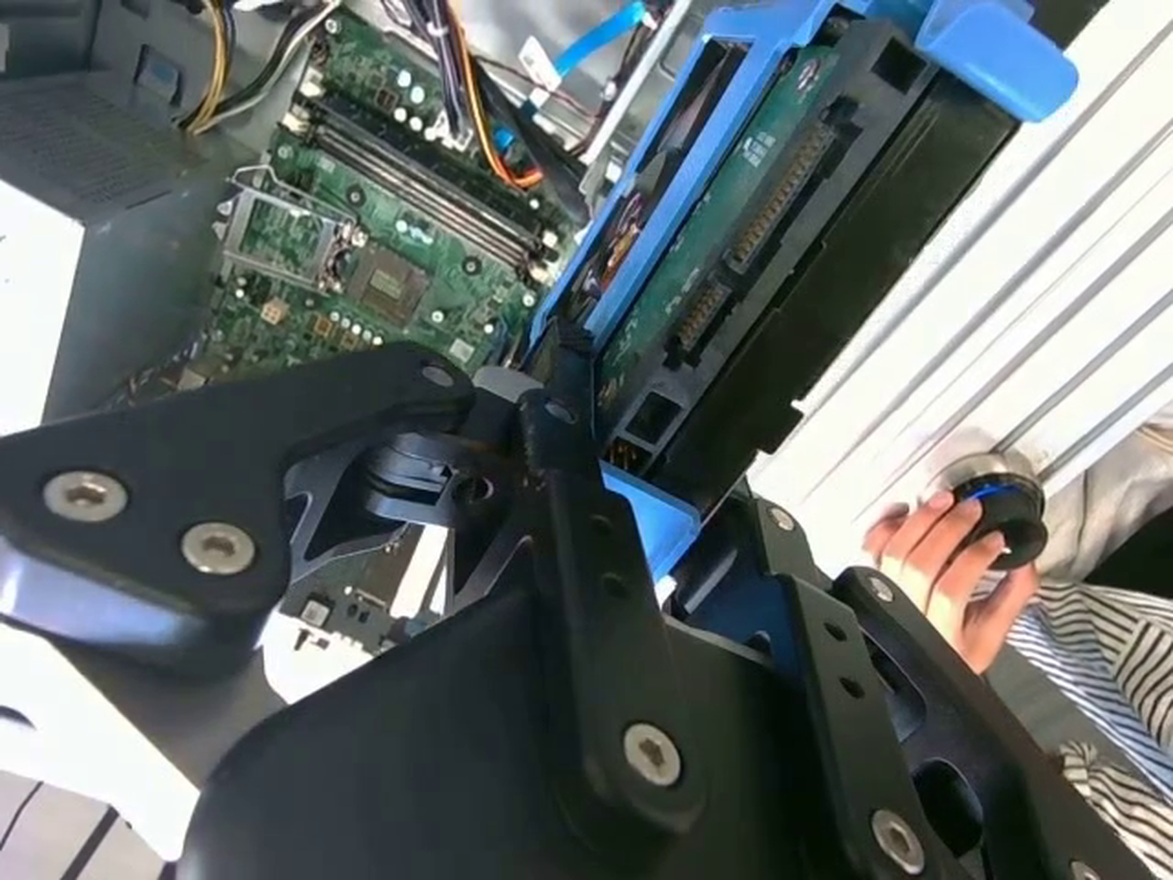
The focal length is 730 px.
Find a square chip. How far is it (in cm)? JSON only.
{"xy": [389, 285], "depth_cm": 43.5}
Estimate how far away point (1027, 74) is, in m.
0.09
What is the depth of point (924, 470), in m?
0.49
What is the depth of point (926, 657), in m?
0.11
